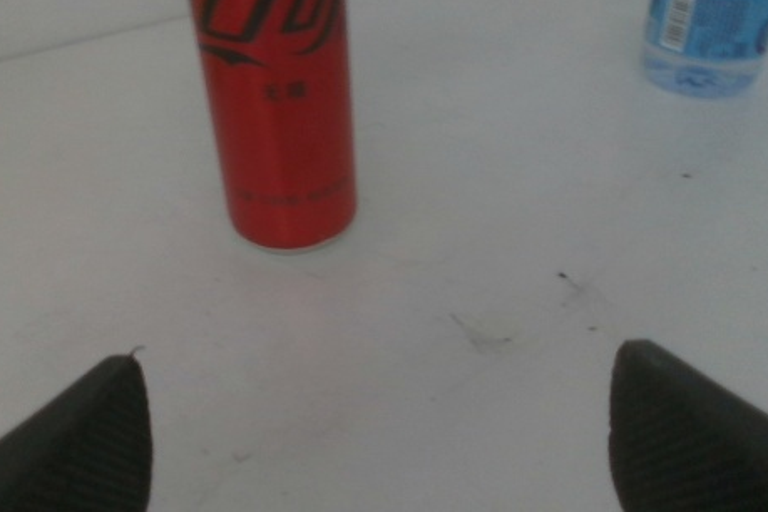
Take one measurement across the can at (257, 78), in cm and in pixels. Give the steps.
Physical size ≈ 5.4 cm
Opposite edges: (204, 81), (348, 73)
Size in pixels = √((348 − 204)² + (81 − 73)²) = 144 px
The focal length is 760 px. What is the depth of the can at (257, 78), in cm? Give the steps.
Distance from the camera = focal length × physical size / size in pixels = 760 × 5.4 / 144 = 28.5 cm
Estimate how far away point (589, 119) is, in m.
0.410
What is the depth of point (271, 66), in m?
0.265
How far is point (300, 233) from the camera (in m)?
0.315
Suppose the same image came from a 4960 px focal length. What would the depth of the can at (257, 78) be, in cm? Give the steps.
Distance from the camera = focal length × physical size / size in pixels = 4960 × 5.4 / 144 = 186.0 cm
